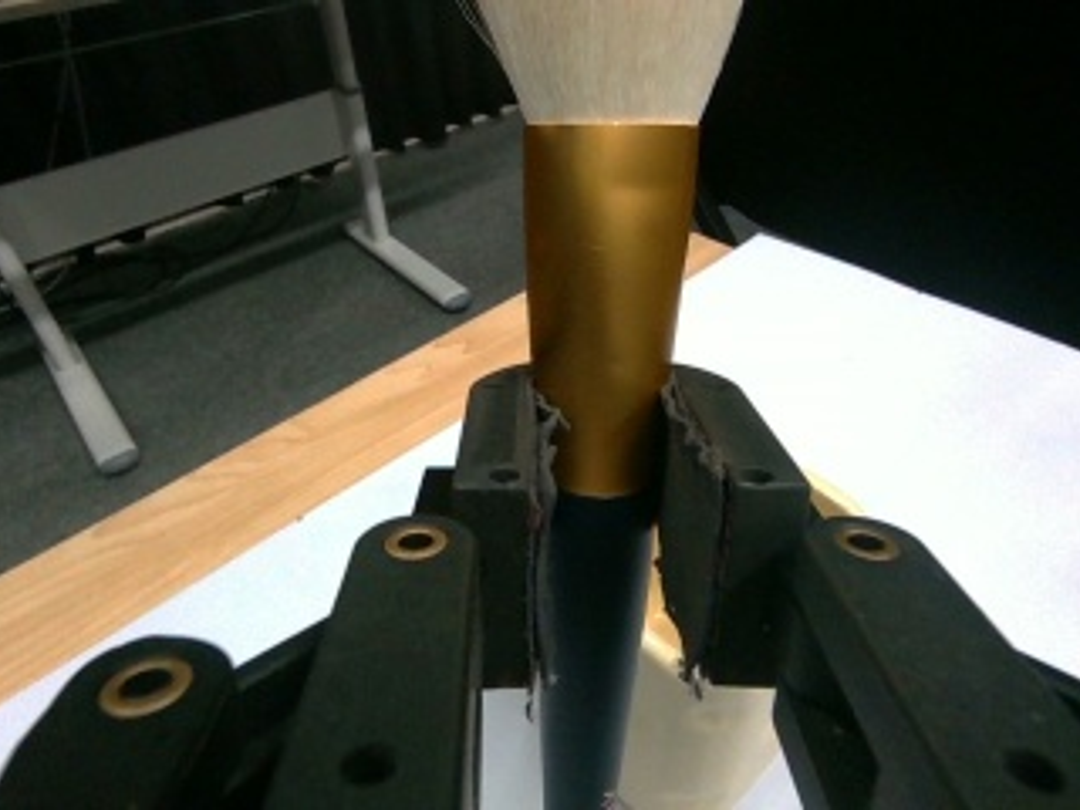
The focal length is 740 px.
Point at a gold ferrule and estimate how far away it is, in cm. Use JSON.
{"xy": [605, 170], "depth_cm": 7.7}
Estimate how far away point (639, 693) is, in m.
0.200
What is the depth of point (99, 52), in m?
1.611
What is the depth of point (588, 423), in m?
0.093
